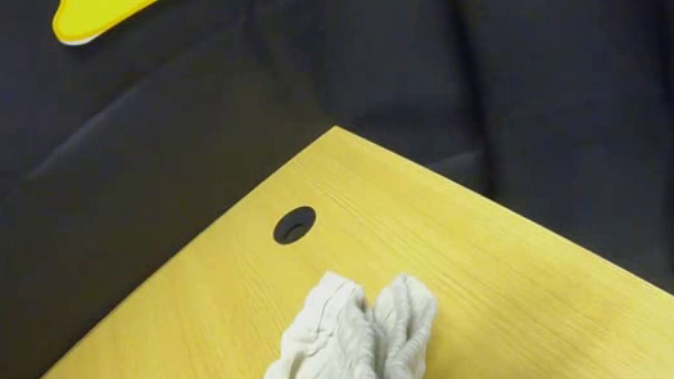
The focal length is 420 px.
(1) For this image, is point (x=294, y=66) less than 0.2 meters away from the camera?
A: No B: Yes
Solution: A
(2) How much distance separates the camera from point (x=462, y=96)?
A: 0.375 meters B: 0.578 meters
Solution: B
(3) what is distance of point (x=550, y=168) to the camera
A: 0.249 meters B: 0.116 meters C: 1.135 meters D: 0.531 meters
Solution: D
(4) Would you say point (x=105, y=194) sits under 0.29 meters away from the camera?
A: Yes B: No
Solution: B
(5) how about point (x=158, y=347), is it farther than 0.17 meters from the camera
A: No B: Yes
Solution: B
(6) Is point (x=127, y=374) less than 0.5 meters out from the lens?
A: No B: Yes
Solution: B
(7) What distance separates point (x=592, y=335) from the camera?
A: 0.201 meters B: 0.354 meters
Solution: A
